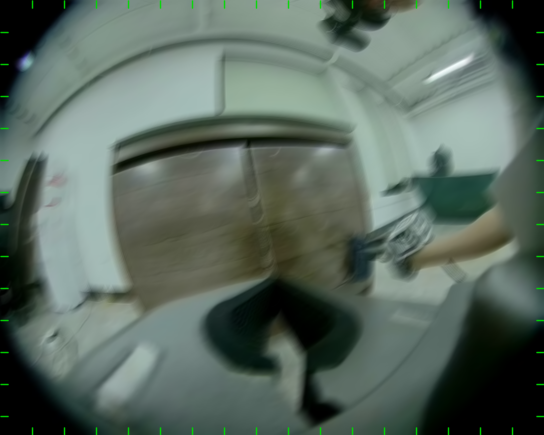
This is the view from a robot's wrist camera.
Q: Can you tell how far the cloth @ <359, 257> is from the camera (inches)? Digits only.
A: 13.9
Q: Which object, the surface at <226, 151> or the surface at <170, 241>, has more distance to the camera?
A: surface at <226, 151>
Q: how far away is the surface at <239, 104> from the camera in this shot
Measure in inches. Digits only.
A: 37.4
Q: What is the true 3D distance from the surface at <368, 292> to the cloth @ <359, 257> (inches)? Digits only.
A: 8.4
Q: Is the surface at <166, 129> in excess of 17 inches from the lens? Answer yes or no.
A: no
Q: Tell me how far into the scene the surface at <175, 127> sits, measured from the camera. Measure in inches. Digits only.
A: 9.2
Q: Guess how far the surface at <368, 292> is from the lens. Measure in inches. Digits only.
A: 15.7
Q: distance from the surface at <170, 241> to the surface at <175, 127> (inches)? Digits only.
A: 11.0
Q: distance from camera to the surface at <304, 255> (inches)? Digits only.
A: 12.8
